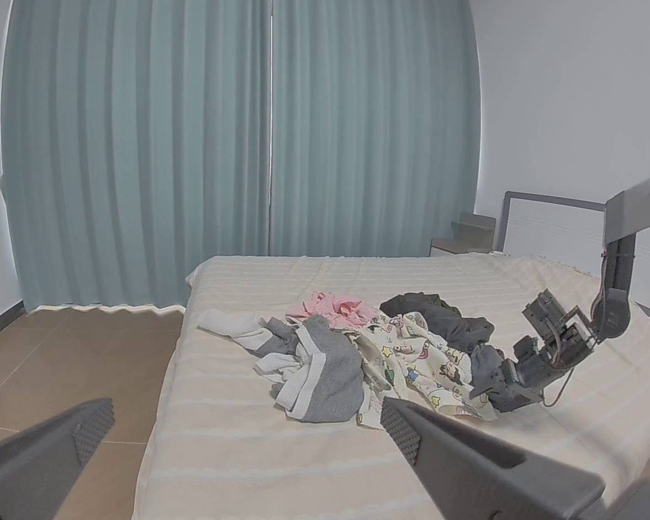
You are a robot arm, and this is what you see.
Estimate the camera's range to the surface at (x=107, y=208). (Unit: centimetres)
135 centimetres

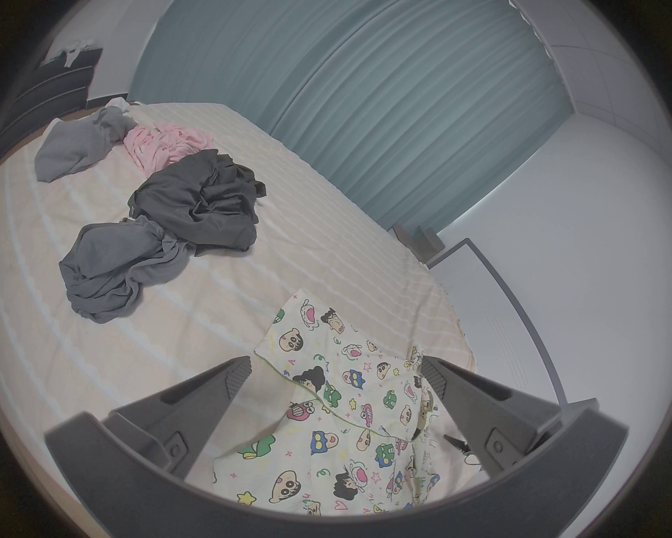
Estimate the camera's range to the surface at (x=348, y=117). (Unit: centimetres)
105 centimetres

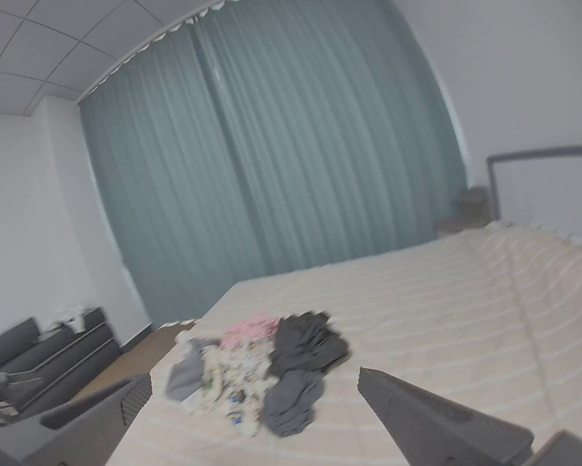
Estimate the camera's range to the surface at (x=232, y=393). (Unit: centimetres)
48 centimetres

